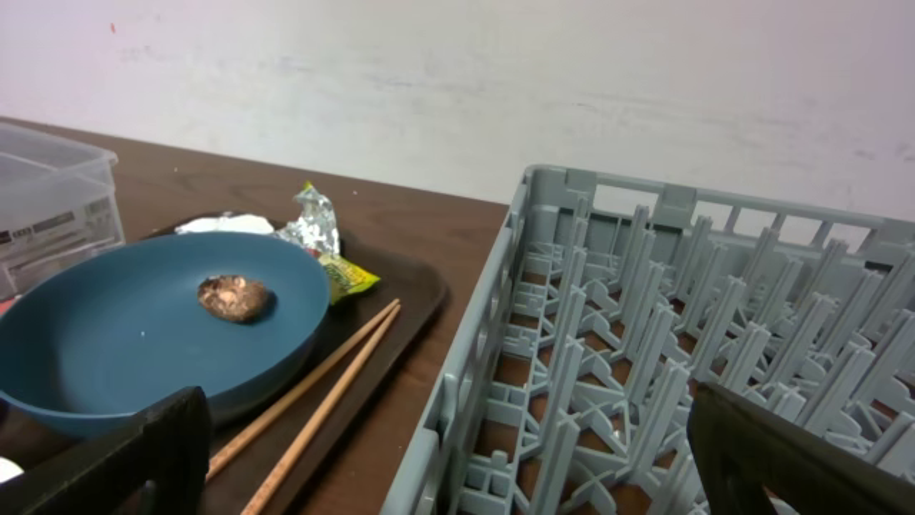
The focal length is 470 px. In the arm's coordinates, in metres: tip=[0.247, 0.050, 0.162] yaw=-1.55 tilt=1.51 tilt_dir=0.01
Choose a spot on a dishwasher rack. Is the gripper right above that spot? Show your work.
Dishwasher rack: pixel (645, 356)
Going straight down, the gripper lands: below the image
Error right in the image ≈ 0.126 m
Error up in the image ≈ 0.160 m
Image right, in the arm's axes = (cos(yaw), sin(yaw)) = (cos(-1.55), sin(-1.55)) = (0.021, -1.000)
Image up, in the arm's axes = (-sin(yaw), cos(yaw)) = (1.000, 0.021)
Move = error right × image right + error up × image up = 0.126 × (0.021, -1.000) + 0.160 × (1.000, 0.021) = (0.163, -0.123) m
Target = tip + move = (0.247, 0.050) + (0.163, -0.123) = (0.410, -0.073) m
Length of the move = √(0.163² + (-0.123)²) = 0.204 m
Lined up (within 0.02 m)? 0.204 ≥ 0.02, so no
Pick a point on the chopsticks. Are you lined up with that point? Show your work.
Chopsticks: pixel (325, 409)
Going straight down, the gripper lands: below the image
Error right in the image ≈ -0.075 m
Error up in the image ≈ 0.148 m
Image right, in the arm's axes = (cos(yaw), sin(yaw)) = (cos(-1.55), sin(-1.55)) = (0.021, -1.000)
Image up, in the arm's axes = (-sin(yaw), cos(yaw)) = (1.000, 0.021)
Move = error right × image right + error up × image up = -0.075 × (0.021, -1.000) + 0.148 × (1.000, 0.021) = (0.146, 0.078) m
Target = tip + move = (0.247, 0.050) + (0.146, 0.078) = (0.393, 0.128) m
Length of the move = √(0.146² + 0.078²) = 0.166 m
Lined up (within 0.02 m)? 0.166 ≥ 0.02, so no
